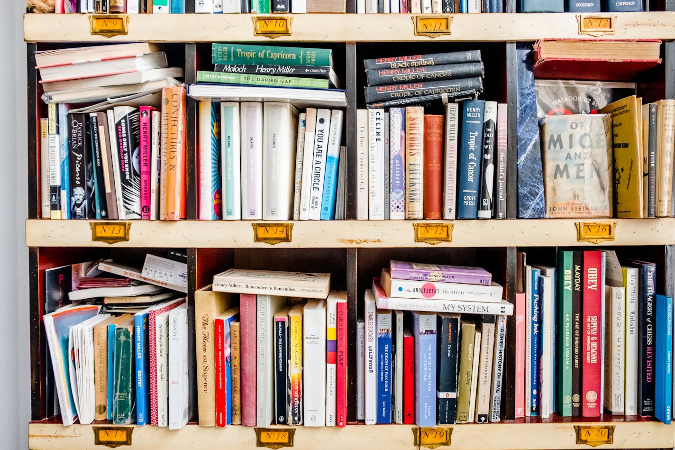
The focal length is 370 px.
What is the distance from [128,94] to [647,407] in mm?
1658

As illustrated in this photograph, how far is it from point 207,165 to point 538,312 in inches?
39.1

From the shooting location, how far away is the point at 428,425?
995 mm

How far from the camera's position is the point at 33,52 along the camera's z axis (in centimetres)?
100

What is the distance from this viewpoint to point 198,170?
3.33 feet

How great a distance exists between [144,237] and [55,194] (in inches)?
11.1

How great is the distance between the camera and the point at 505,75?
997 millimetres

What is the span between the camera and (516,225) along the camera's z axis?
38.7 inches

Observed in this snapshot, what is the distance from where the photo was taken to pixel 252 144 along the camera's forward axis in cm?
100

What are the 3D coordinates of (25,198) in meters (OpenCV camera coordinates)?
(-1.02, -0.09, 1.21)

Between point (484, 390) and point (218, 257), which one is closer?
point (484, 390)

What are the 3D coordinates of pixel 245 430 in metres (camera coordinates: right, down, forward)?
(-0.25, 0.56, 1.00)

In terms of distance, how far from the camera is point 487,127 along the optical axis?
0.98 meters

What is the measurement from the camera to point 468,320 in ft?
3.38

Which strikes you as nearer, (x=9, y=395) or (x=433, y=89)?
(x=433, y=89)

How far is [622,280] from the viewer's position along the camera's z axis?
3.32 feet

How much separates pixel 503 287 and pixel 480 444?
43 centimetres

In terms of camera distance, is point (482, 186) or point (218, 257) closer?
point (482, 186)

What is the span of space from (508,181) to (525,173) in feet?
0.17

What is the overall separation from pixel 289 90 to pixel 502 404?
1.04 metres

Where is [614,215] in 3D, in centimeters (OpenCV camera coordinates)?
(78, -3, 104)
